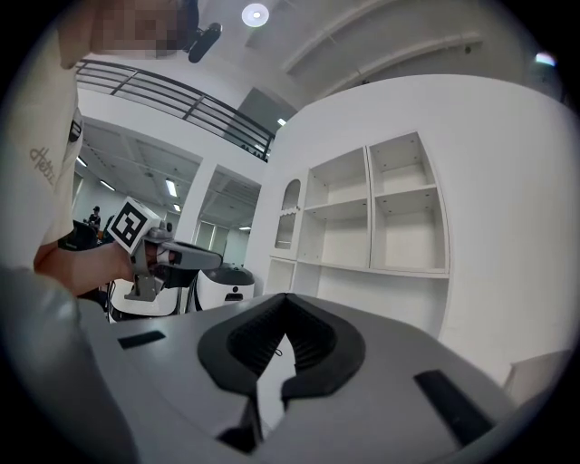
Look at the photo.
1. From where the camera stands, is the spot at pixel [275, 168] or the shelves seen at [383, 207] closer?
the shelves seen at [383, 207]
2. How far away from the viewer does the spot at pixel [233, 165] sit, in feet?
about 6.4 feet
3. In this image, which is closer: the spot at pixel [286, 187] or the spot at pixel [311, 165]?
the spot at pixel [286, 187]
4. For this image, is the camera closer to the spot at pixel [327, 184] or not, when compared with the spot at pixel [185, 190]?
yes
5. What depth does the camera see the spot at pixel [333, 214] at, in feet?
about 2.7 feet
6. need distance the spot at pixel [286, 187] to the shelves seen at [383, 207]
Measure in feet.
about 2.4 feet
